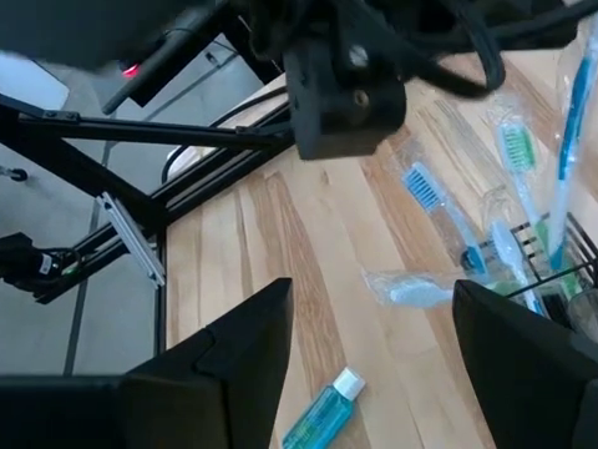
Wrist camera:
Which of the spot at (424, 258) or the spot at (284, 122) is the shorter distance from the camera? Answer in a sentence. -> In this photo, of the spot at (424, 258) and the spot at (284, 122), the one closer to the camera is the spot at (424, 258).
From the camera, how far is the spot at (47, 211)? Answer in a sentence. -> From where the picture was taken, the spot at (47, 211) is about 3.017 m away.
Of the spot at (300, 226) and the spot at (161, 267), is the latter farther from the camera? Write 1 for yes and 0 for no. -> 1
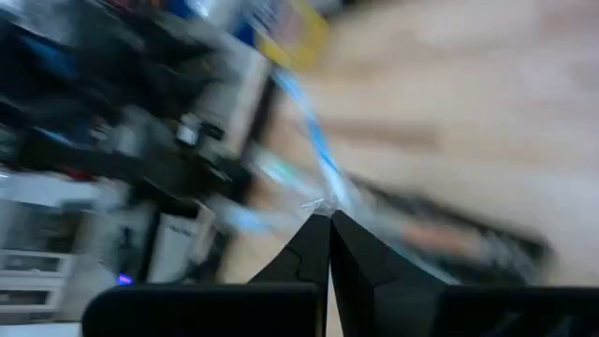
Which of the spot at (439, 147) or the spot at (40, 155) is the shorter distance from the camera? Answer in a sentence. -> In this photo, of the spot at (439, 147) and the spot at (40, 155), the one closer to the camera is the spot at (439, 147).
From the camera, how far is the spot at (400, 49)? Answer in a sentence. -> From where the picture was taken, the spot at (400, 49) is about 0.408 m away.
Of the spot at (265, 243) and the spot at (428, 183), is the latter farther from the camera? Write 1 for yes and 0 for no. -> 0
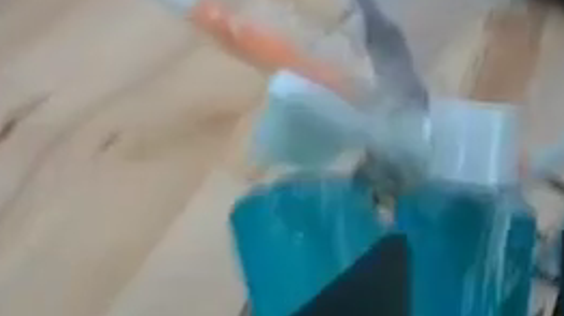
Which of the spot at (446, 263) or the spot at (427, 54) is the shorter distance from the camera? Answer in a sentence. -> In this photo, of the spot at (446, 263) and the spot at (427, 54), the one closer to the camera is the spot at (446, 263).
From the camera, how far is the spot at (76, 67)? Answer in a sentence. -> From where the picture was taken, the spot at (76, 67) is about 0.354 m away.
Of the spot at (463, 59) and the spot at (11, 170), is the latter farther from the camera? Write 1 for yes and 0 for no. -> 0
